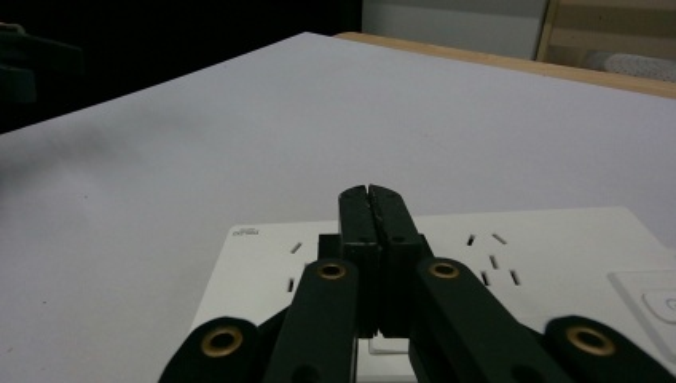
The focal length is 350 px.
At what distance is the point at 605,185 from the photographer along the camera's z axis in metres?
0.22

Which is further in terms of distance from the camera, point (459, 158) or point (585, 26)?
point (585, 26)

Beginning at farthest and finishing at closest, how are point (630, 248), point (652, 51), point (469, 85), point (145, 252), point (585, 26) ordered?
point (585, 26) → point (652, 51) → point (469, 85) → point (145, 252) → point (630, 248)

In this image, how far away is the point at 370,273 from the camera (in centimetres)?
7.8

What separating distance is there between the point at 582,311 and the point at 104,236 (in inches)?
11.00

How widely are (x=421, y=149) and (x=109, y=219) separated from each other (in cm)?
24.5

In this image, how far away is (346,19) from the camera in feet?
5.04

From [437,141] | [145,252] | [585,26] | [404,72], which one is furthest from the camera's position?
[585,26]

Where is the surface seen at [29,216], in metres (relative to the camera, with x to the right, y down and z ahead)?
(-0.242, 0.020, 0.270)

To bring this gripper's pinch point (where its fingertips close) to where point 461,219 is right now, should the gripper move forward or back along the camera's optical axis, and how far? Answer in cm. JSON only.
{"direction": "forward", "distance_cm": 7.0}

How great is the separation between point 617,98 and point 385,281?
1.165ft

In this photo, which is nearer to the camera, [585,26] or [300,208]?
[300,208]

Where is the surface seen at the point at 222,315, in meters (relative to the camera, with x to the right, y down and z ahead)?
(-0.051, 0.055, 0.153)

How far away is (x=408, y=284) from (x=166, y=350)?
0.15 metres

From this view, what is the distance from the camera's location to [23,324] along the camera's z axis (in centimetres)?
19.0

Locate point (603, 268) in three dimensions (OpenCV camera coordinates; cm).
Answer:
(11.5, 3.4, 14.9)

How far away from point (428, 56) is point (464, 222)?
1.106ft

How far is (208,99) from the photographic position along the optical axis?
42.1cm

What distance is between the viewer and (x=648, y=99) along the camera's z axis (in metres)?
0.30

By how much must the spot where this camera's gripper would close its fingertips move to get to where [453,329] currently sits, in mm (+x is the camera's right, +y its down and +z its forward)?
(10, 16, -57)

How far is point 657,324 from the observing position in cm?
12.7

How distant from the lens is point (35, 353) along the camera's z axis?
175mm

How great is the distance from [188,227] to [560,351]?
0.755ft

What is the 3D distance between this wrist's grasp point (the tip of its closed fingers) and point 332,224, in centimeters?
8.0

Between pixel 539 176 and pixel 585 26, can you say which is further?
pixel 585 26

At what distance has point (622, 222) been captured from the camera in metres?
0.17

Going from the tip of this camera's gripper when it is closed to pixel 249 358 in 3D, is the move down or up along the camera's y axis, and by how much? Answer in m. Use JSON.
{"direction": "down", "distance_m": 0.019}
